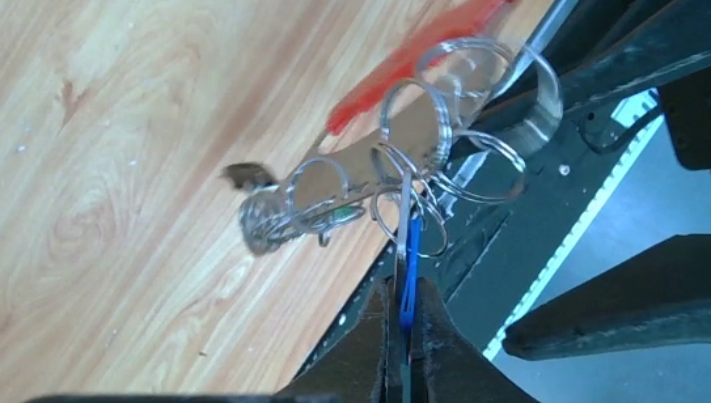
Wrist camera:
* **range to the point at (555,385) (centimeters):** 46
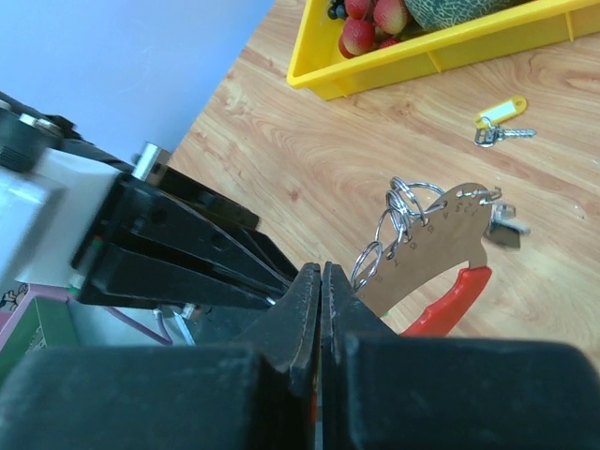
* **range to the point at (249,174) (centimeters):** 60
